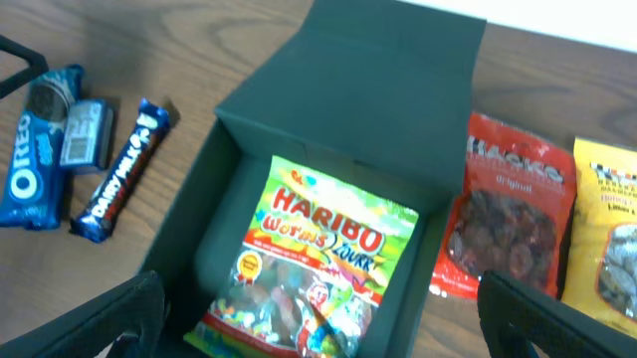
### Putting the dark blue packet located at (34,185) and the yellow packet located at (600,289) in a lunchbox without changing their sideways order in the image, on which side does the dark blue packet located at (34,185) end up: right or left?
left

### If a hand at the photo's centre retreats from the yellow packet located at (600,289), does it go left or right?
left

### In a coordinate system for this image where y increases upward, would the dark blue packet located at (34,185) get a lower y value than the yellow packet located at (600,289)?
no

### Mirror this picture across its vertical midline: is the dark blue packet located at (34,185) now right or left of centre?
right

